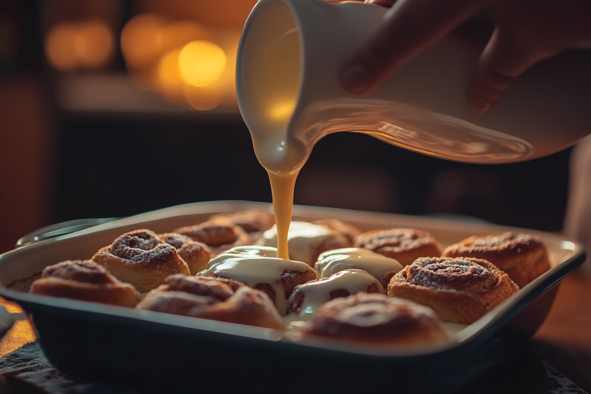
1. What is the real-world size of the cinnamon roll located at column 213, row 300 at its longest? I need it in centimeters. Digits only.
7
2. Quick one: depth of the cinnamon roll located at column 213, row 300? I need it in centimeters. Digits only.
45
3. Tell me the distance from the camera to the dish handle located at column 60, row 230. I need it in centimeters. Digits only.
62
